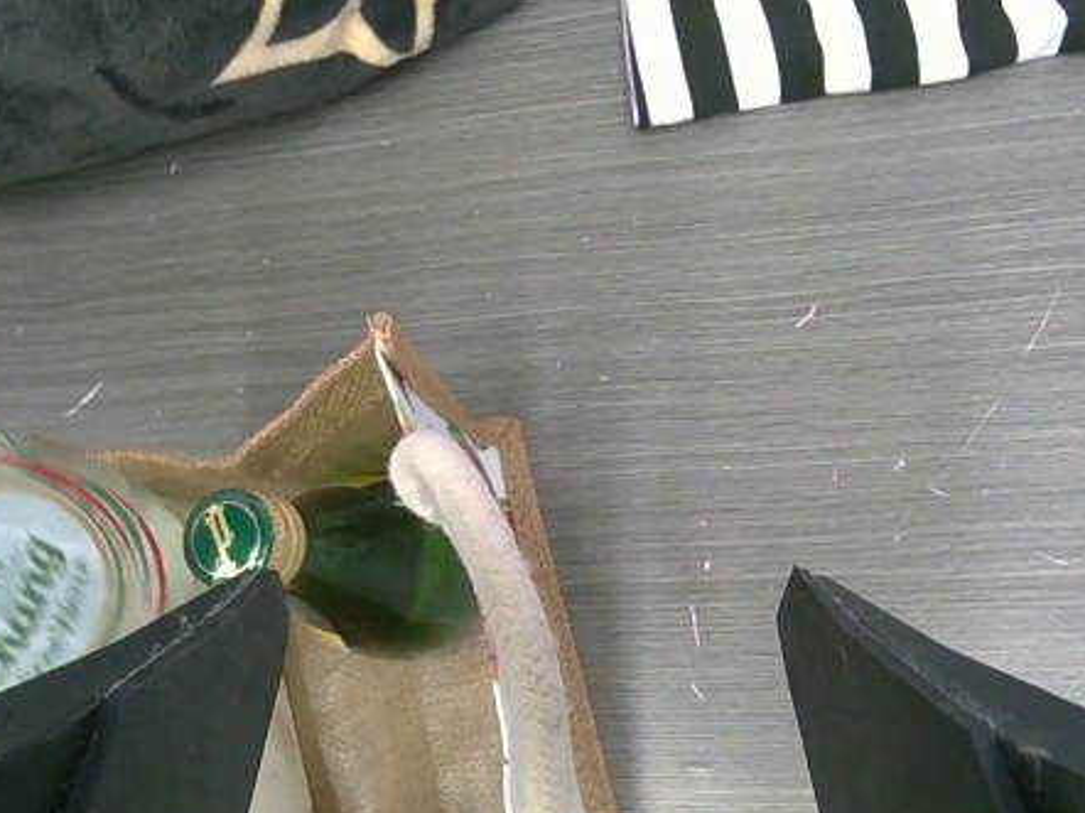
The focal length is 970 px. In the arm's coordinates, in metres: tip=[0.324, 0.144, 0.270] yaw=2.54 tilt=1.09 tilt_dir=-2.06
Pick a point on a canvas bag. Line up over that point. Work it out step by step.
Canvas bag: at (418, 799)
Where the gripper would land: (545, 601)
Gap right in the image ~ -0.108 m
Gap up in the image ~ -0.061 m
Image right, in the arm's axes = (cos(yaw), sin(yaw)) = (cos(2.54), sin(2.54)) = (-0.824, 0.566)
Image up, in the arm's axes = (-sin(yaw), cos(yaw)) = (-0.566, -0.824)
Move = gap right * image right + gap up * image up = -0.108 * (-0.824, 0.566) + (-0.061) * (-0.566, -0.824) = (0.124, -0.011) m
New position = tip + move = (0.324, 0.144) + (0.124, -0.011) = (0.448, 0.133) m
Length of the move = sqrt(0.124**2 + (-0.011)**2) = 0.124 m
Lined up before moving (within 0.02 m)? 0.124 >= 0.02, so no
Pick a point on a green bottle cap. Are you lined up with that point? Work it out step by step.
Green bottle cap: at (244, 531)
Where the gripper would land: (545, 601)
Gap right in the image ~ -0.089 m
Gap up in the image ~ 0.023 m
Image right, in the arm's axes = (cos(yaw), sin(yaw)) = (cos(2.54), sin(2.54)) = (-0.824, 0.566)
Image up, in the arm's axes = (-sin(yaw), cos(yaw)) = (-0.566, -0.824)
Move = gap right * image right + gap up * image up = -0.089 * (-0.824, 0.566) + 0.023 * (-0.566, -0.824) = (0.060, -0.069) m
New position = tip + move = (0.324, 0.144) + (0.060, -0.069) = (0.384, 0.075) m
Length of the move = sqrt(0.060**2 + (-0.069)**2) = 0.091 m
Lined up (within 0.02 m)? 0.091 >= 0.02, so no
